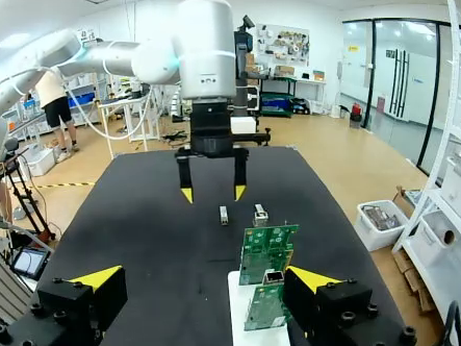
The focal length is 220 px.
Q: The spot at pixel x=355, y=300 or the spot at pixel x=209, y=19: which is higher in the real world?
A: The spot at pixel x=209, y=19.
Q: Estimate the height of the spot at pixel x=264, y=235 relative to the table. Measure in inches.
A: ~5.3 inches.
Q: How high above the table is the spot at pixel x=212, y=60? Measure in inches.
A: ~12.4 inches.
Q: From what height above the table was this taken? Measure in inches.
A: ~12.5 inches.
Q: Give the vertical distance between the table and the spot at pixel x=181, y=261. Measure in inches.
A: ~0.0 inches.
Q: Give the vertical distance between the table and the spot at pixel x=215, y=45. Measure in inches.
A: ~13.5 inches.
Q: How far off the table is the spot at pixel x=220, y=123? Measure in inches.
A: ~8.3 inches.
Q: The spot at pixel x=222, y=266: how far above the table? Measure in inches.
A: ~0.0 inches.
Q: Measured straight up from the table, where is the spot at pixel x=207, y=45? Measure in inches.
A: ~13.5 inches.
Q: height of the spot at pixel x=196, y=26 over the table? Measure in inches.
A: ~14.8 inches.
